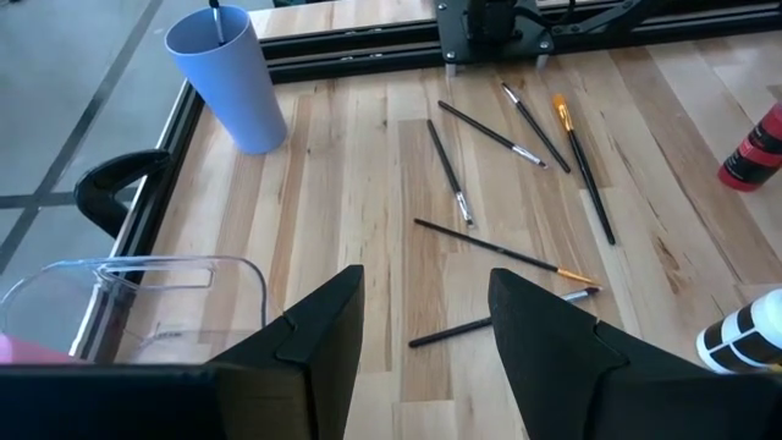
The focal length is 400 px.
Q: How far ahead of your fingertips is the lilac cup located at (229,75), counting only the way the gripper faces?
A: I'd say 10.8in.
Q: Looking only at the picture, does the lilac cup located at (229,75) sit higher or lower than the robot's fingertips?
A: In the picture, the lilac cup located at (229,75) appears higher than the robot's fingertips.
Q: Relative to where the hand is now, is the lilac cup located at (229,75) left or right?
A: For the lilac cup located at (229,75), it's left.
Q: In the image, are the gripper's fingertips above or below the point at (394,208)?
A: The gripper's fingertips appear below the point at (394,208) in the image.
